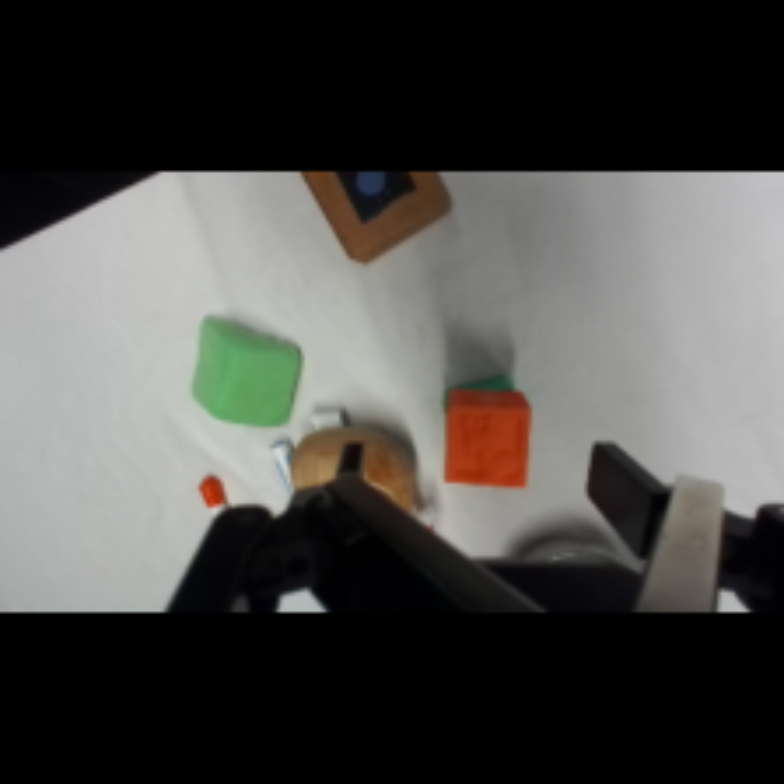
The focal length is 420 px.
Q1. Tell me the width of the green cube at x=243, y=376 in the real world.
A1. From the image, the width of the green cube at x=243, y=376 is estimated at 8.9 cm.

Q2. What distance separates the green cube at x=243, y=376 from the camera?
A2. The green cube at x=243, y=376 sits 36.0 cm from the camera.

